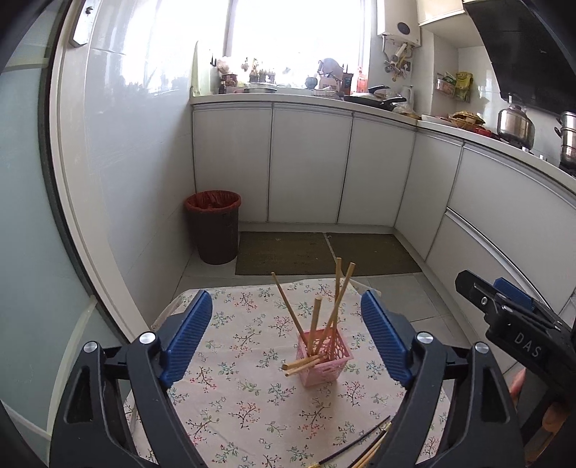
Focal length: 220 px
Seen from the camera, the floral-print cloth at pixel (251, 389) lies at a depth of 33.9 centimeters.
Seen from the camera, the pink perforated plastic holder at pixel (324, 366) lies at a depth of 30.1 centimeters.
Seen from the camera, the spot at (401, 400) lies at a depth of 30.8 centimeters.
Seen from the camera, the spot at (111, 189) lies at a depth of 41.8 centimeters.
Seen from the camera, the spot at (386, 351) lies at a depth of 8.9 centimeters.
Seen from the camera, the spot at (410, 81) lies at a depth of 127.0 centimeters.
